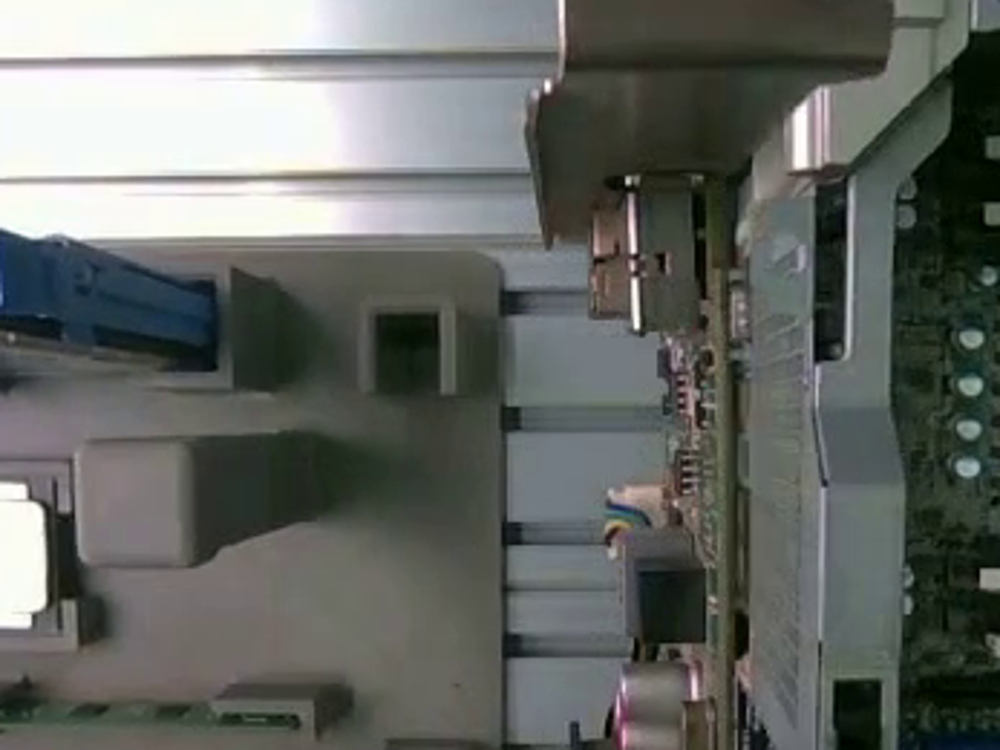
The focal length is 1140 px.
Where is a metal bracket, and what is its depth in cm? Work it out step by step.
Position in the image: (675, 33)
Endpoints: (560, 36), (891, 36)
Apparent size = 891 - 560 = 331 px
True size ≈ 2.7 cm
Distance from the camera = focal length · true size / apparent size = 1140 · 2.7 / 331 = 9.3 cm
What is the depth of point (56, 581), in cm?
38.4
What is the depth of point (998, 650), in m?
0.360
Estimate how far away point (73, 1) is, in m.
0.384
